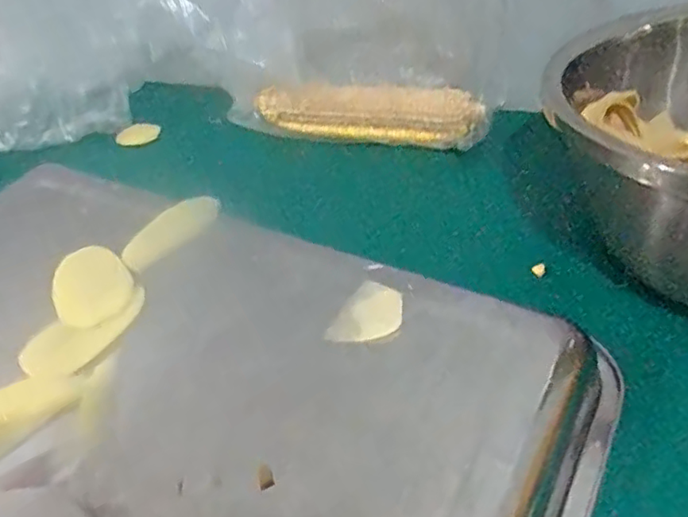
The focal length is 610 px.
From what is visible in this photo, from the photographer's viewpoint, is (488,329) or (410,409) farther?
(488,329)

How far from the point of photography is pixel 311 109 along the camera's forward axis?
1.880ft

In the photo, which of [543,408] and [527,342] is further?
[527,342]

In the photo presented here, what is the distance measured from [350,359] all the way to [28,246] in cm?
27.3

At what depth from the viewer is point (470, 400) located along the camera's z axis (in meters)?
0.295

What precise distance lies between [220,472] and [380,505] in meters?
0.077

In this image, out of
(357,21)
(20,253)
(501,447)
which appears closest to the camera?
(501,447)

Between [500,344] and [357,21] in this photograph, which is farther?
[357,21]

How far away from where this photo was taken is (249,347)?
337mm

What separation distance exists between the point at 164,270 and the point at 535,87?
0.382 metres

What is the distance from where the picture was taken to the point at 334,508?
26.6cm

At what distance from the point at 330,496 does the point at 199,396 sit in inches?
3.51

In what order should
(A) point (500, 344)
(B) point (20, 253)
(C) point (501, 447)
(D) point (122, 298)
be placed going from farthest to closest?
(B) point (20, 253) → (D) point (122, 298) → (A) point (500, 344) → (C) point (501, 447)

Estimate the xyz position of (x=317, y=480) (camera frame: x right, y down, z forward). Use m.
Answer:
(-0.012, 0.101, 0.277)

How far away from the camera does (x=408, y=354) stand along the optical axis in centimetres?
32.0

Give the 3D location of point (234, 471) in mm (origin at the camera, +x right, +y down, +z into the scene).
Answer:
(-51, 99, 284)

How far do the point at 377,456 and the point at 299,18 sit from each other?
1.402ft

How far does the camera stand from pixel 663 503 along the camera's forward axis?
298mm

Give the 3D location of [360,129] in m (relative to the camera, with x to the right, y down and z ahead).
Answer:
(0.015, -0.119, 0.562)

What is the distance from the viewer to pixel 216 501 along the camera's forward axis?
0.274 metres

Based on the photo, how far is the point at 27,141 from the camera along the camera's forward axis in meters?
0.607

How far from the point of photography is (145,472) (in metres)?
0.284

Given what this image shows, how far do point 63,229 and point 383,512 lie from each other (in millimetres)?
328
